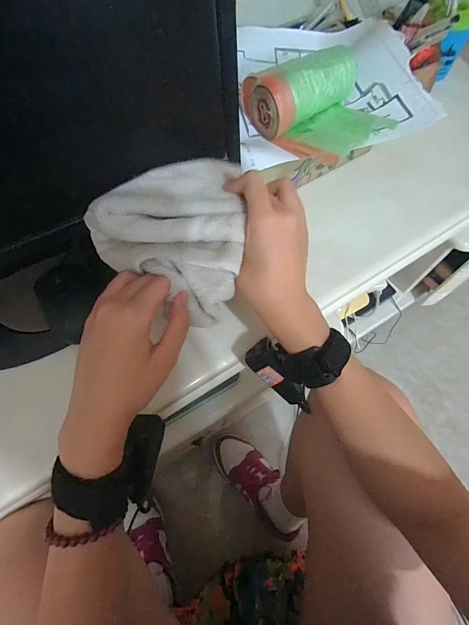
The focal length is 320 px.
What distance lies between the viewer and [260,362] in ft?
1.03

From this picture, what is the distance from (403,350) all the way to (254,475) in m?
0.55

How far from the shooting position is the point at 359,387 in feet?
0.91

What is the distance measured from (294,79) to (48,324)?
36.8 cm

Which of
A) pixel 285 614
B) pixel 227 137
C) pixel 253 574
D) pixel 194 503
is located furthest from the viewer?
pixel 194 503

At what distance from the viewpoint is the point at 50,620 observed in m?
0.22

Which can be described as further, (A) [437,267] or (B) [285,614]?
(A) [437,267]

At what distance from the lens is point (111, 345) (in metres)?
0.23

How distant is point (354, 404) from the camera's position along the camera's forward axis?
27.8cm

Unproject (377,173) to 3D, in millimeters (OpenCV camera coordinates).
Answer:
(224, -218, 496)

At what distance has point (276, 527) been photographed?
62.6 centimetres

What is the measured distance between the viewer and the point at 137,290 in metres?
0.24

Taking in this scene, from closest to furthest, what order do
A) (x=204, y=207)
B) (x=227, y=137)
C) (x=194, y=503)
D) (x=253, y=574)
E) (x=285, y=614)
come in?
(x=204, y=207) → (x=227, y=137) → (x=285, y=614) → (x=253, y=574) → (x=194, y=503)

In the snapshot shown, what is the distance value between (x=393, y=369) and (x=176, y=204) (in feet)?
2.72

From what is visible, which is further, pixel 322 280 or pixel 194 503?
pixel 194 503

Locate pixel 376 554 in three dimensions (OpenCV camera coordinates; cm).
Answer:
(14.6, 24.9, 32.6)

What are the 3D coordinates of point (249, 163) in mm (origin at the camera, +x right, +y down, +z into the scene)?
(16, -164, 350)

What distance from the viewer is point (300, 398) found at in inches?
12.66

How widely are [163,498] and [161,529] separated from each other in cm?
5.5

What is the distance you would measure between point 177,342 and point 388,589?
1.080ft

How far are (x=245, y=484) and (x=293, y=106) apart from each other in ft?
2.19

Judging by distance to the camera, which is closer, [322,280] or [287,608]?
[322,280]

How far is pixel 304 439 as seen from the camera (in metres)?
0.38
